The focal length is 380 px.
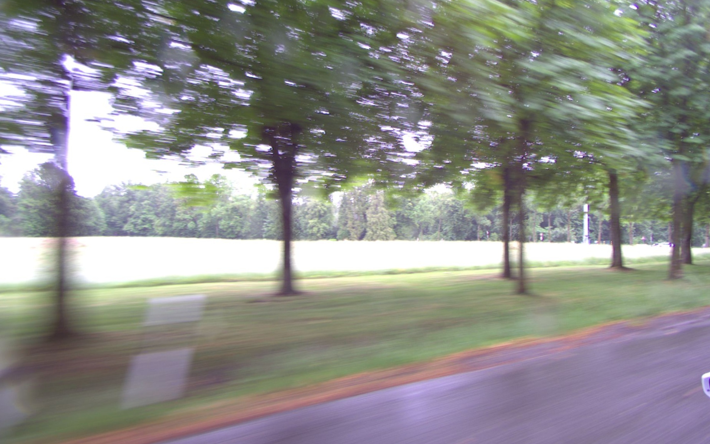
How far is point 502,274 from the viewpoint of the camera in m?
16.8

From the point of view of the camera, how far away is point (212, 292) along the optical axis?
1137 cm

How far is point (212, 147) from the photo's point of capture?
14129 millimetres

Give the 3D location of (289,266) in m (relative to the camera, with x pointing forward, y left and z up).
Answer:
(11.82, 2.05, -1.32)

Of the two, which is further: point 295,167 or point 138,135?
point 295,167

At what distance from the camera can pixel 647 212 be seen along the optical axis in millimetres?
30454

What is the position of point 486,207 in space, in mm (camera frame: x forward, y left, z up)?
(21247, -7339, 778)

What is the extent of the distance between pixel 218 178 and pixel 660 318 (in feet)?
44.8

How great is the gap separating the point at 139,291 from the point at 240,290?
3233mm

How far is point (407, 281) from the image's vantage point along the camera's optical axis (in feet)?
49.9

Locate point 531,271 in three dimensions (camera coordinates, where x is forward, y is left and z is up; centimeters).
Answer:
(1829, -851, -229)

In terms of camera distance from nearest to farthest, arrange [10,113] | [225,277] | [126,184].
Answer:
[10,113] < [126,184] < [225,277]

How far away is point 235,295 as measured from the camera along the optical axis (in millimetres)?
10795

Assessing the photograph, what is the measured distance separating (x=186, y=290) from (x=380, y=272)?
32.6 ft

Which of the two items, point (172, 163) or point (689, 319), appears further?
point (172, 163)

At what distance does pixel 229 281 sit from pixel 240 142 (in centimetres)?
532

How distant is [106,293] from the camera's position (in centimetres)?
1170

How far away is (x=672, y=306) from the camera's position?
818 centimetres

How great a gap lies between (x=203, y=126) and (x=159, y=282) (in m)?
8.48

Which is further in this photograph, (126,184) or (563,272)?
(563,272)

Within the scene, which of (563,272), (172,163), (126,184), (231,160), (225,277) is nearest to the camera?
(126,184)

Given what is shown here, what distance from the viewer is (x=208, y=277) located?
630 inches

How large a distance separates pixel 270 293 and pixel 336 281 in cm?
438
